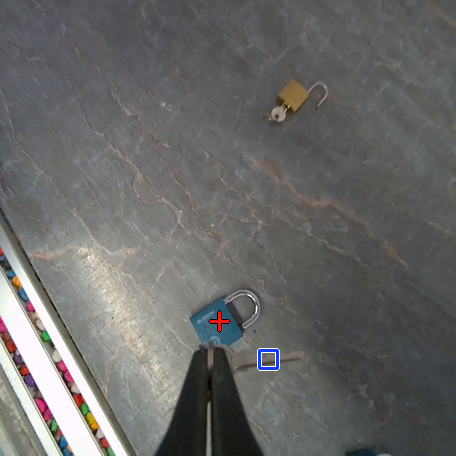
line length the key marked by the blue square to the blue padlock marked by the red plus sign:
59 millimeters
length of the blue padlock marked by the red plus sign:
64 millimeters
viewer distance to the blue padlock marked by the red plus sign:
229 millimeters
